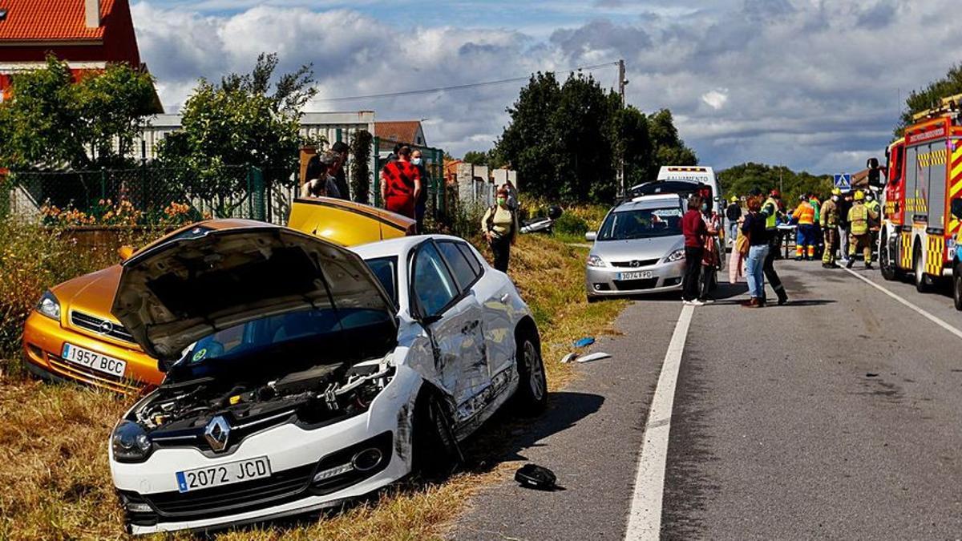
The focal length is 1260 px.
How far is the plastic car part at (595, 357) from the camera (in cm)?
1305.1
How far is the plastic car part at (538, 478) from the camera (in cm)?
731.6
